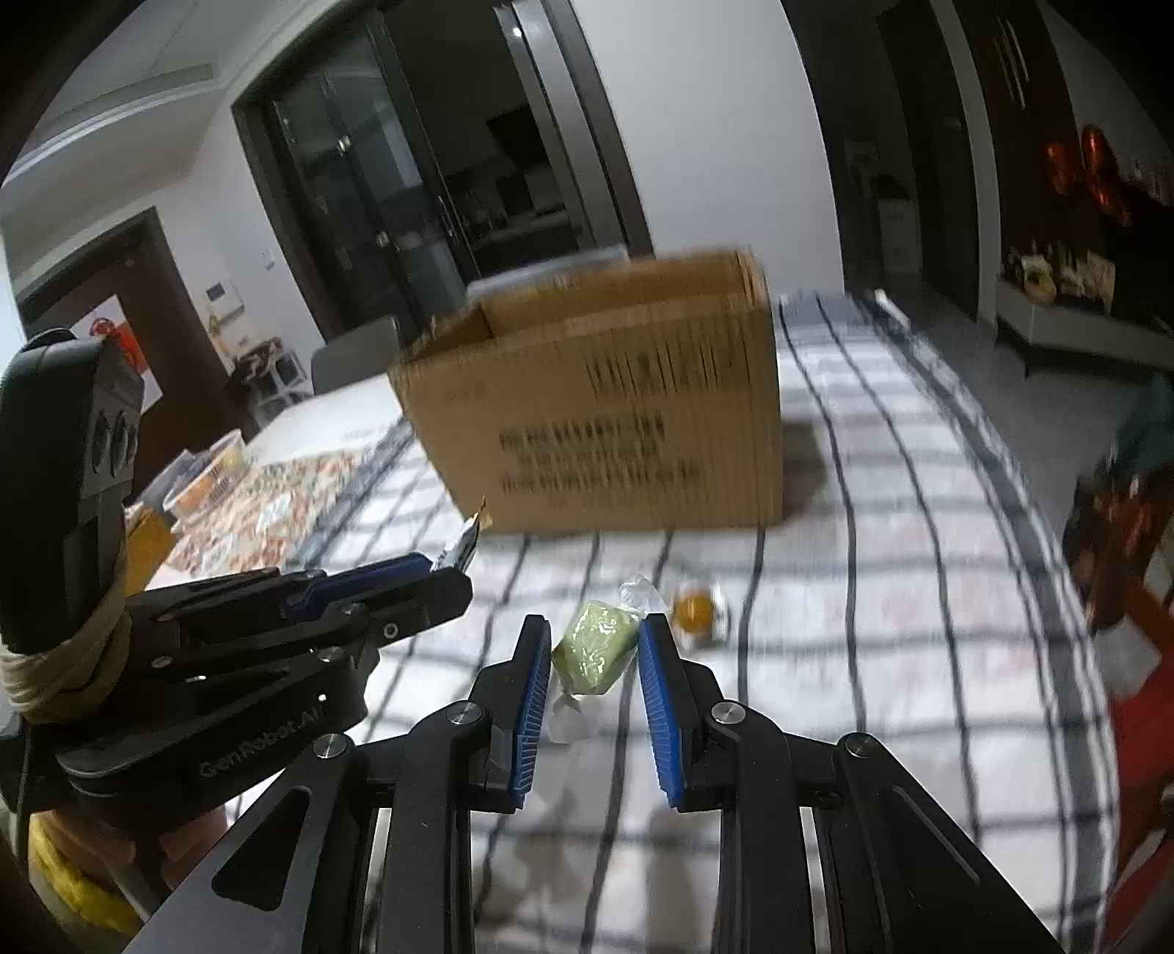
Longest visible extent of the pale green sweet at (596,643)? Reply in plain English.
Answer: I'd say 2.8 cm.
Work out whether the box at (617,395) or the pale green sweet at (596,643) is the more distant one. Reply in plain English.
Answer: That's the box.
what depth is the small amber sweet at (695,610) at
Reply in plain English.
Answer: 24.0 cm or so.
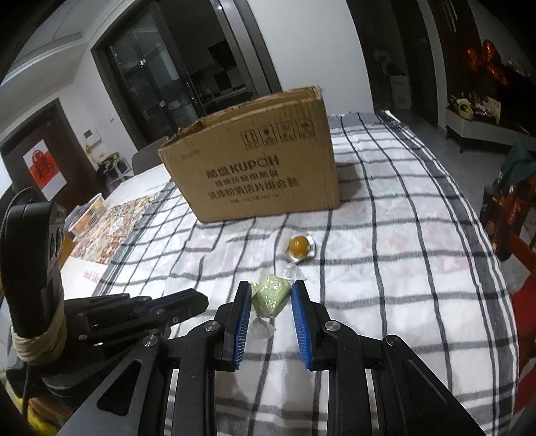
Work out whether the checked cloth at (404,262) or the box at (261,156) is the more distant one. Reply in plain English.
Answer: That's the box.
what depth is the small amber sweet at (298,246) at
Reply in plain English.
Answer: 23.7 cm or so.
